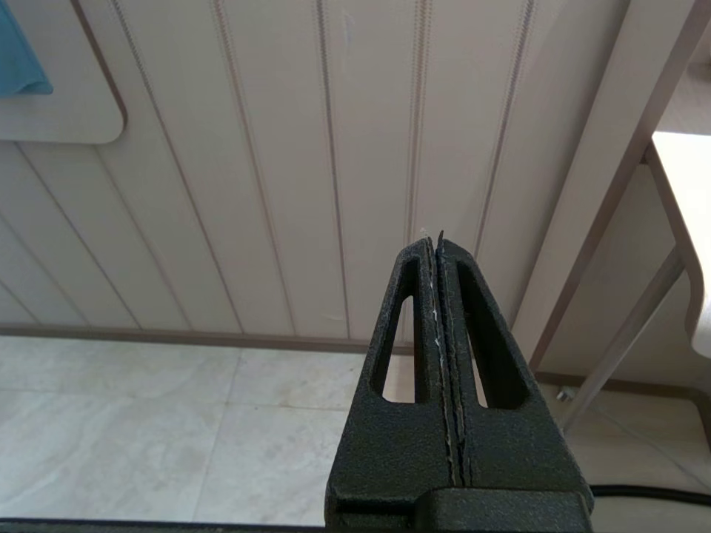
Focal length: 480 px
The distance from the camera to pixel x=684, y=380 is 98.9 cm.
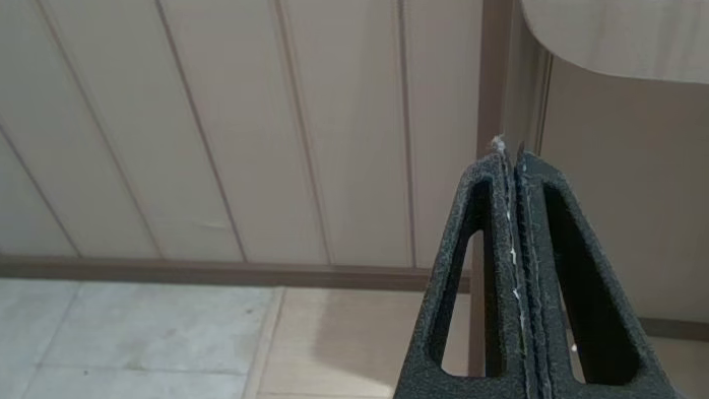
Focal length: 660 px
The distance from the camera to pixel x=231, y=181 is 85.1 cm.
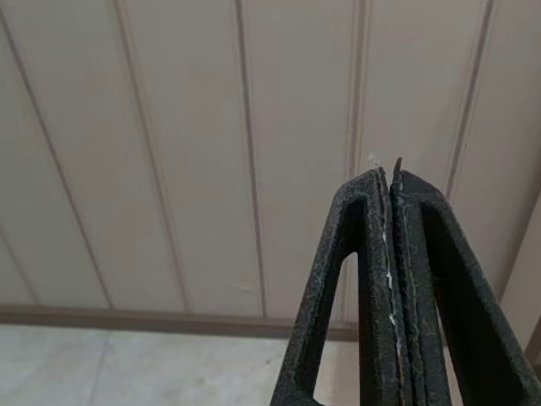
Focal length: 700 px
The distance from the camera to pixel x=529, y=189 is 81.2 cm.
